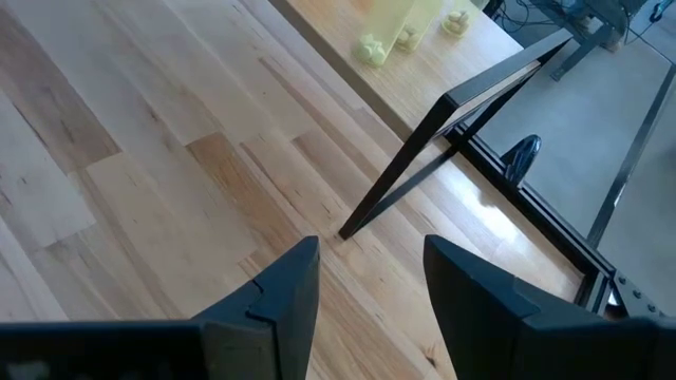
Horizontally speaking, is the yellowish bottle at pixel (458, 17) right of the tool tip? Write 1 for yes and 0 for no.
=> 1
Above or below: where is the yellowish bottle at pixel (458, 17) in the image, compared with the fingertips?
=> above
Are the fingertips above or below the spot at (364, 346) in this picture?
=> above
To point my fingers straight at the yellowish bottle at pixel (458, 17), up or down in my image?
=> up
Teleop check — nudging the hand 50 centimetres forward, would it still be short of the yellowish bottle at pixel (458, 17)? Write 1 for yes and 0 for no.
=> 0
